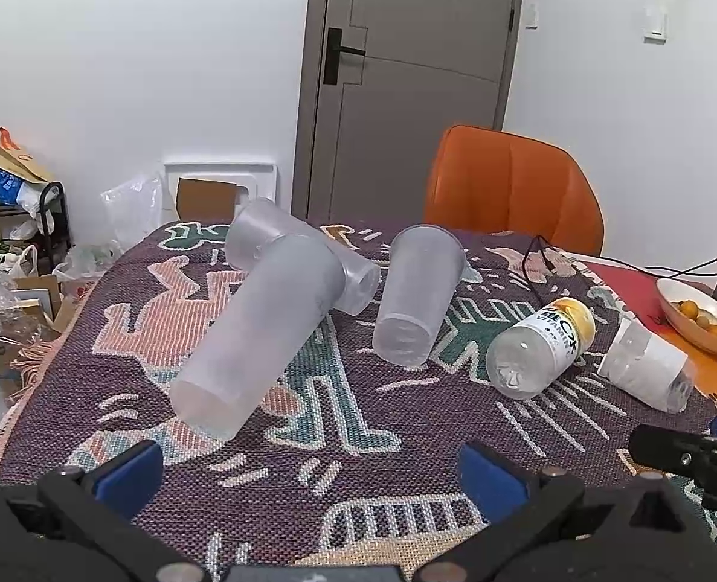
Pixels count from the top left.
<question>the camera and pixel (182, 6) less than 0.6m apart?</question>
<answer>nope</answer>
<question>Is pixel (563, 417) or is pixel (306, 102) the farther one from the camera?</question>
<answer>pixel (306, 102)</answer>
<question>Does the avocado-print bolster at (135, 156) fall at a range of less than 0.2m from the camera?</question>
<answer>no avocado-print bolster visible</answer>
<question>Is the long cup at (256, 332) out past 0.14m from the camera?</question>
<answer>yep</answer>
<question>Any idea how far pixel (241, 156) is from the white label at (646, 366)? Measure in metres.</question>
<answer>1.615m</answer>
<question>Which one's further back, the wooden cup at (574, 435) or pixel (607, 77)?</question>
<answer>wooden cup not found</answer>
